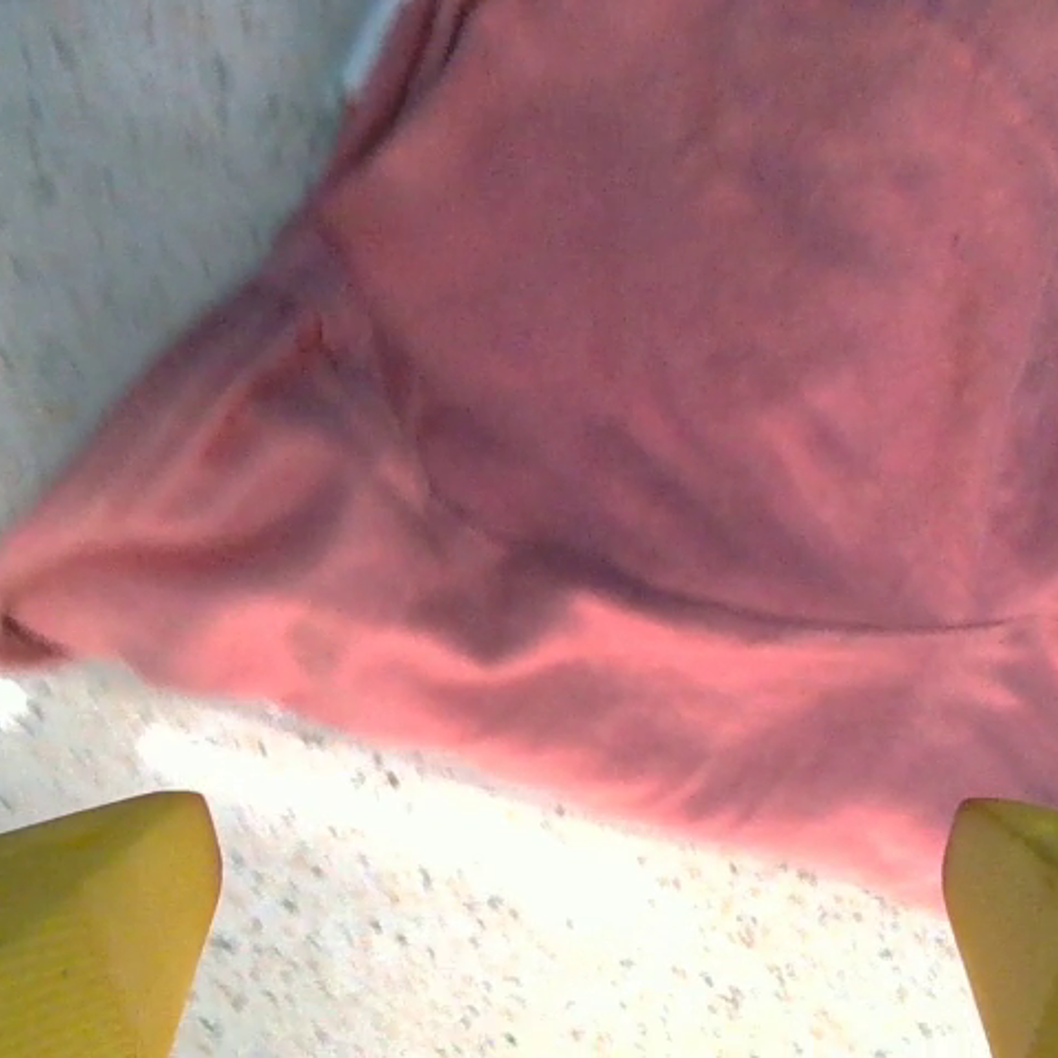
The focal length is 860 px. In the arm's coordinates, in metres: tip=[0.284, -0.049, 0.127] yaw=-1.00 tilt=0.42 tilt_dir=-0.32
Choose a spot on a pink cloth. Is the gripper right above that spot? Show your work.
Pink cloth: pixel (642, 450)
Where the gripper would land: (448, 623)
Offset right in the image: about 0.050 m
Offset up in the image: about 0.028 m
Image right, in the arm's axes = (cos(yaw), sin(yaw)) = (cos(-1.00), sin(-1.00)) = (0.540, -0.841)
Image up, in the arm's axes = (-sin(yaw), cos(yaw)) = (0.841, 0.540)
Move = offset right * image right + offset up * image up = 0.050 * (0.540, -0.841) + 0.028 * (0.841, 0.540) = (0.051, -0.027) m
Goal = tip + move = (0.284, -0.049) + (0.051, -0.027) = (0.335, -0.076) m
Length of the move = sqrt(0.051^2 + (-0.027)^2) = 0.058 m
Lined up (within 0.02 m)? 0.058 >= 0.02, so no
